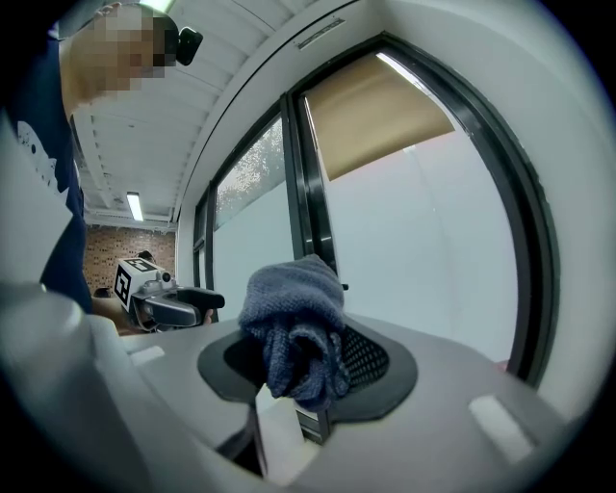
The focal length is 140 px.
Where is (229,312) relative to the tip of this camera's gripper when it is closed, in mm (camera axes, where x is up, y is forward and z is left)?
(-685, 1222, 821)

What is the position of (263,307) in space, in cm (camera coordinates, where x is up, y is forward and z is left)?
(-3.5, 7.2, 2.4)

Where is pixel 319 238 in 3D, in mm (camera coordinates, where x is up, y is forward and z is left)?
(19, 659, -49)

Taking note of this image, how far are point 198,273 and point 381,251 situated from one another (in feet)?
8.843

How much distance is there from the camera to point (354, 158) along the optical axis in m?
0.553

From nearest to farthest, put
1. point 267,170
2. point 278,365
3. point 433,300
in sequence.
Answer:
point 278,365, point 433,300, point 267,170

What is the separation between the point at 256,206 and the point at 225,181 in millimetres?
955

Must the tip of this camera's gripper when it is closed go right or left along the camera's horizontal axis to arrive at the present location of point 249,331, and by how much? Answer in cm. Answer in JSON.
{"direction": "left", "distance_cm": 2.6}

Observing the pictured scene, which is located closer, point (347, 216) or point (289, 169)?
point (347, 216)

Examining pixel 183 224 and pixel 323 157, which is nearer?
pixel 323 157

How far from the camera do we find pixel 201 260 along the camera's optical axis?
1957 mm

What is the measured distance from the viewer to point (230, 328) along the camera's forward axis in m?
0.070

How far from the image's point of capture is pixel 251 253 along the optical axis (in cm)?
106.3

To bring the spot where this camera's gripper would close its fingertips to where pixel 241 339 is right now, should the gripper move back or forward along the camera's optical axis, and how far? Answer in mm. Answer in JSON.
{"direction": "back", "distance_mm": 43}

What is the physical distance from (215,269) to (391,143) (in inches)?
79.73

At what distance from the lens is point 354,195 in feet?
1.860

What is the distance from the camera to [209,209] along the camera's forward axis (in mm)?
1759

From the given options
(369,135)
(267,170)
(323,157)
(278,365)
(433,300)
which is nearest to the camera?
(278,365)

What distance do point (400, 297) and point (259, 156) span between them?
4.520 feet

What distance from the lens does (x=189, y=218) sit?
7.545ft

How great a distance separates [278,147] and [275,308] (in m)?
1.165

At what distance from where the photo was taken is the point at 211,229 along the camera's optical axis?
5.716ft

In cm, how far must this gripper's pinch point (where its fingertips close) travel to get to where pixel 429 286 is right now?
50.0

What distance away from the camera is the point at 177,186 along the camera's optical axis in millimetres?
1869

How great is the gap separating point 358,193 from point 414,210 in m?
0.225

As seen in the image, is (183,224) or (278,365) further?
(183,224)

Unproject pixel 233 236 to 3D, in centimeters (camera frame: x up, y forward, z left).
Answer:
(5.7, 130.4, 72.2)
